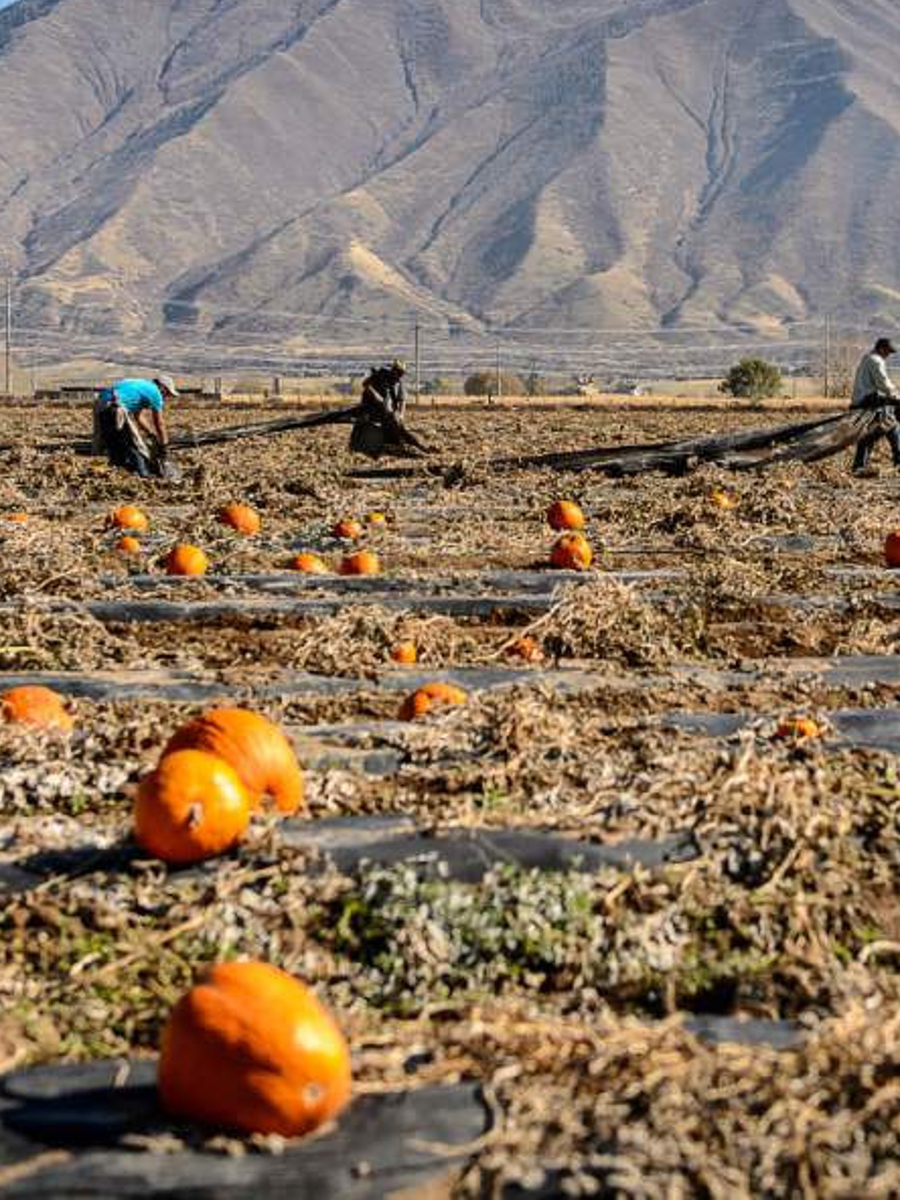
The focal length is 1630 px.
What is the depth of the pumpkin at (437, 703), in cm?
695.7
